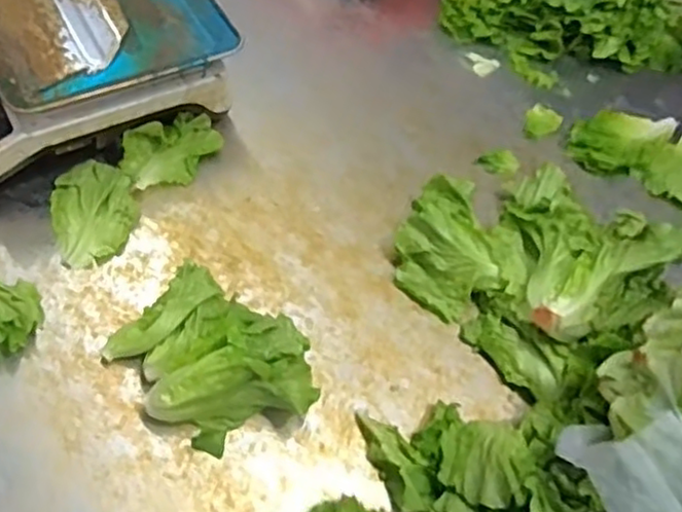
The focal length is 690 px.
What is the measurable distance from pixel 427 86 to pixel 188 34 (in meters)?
0.304

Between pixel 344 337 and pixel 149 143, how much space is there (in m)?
0.270

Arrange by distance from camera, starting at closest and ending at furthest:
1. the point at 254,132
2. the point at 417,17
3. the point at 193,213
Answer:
the point at 193,213 → the point at 254,132 → the point at 417,17

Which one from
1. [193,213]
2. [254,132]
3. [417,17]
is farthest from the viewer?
[417,17]

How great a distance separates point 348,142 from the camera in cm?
75.7

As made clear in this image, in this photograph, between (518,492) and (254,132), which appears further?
(254,132)

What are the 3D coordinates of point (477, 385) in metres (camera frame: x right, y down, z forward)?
(0.108, 0.109, 0.655)

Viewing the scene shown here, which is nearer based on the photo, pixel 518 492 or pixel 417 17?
pixel 518 492

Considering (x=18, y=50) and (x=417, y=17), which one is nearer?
(x=18, y=50)

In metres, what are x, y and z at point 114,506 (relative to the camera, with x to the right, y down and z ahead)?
(-0.175, 0.190, 0.516)

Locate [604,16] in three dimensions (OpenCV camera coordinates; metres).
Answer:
(0.286, -0.276, 0.858)

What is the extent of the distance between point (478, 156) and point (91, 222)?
16.27 inches

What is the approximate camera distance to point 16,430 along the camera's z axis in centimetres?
51.9

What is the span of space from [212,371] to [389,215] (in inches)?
10.47

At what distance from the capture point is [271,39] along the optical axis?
80.0 centimetres

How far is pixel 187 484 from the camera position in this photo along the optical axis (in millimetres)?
538

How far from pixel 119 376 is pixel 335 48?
1.547 feet

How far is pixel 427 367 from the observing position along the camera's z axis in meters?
0.650

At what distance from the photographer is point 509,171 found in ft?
2.540

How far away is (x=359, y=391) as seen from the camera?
619 mm

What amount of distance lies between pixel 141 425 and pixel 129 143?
0.284 meters

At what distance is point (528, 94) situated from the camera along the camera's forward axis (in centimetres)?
85.5

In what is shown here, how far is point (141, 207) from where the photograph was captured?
0.646 m
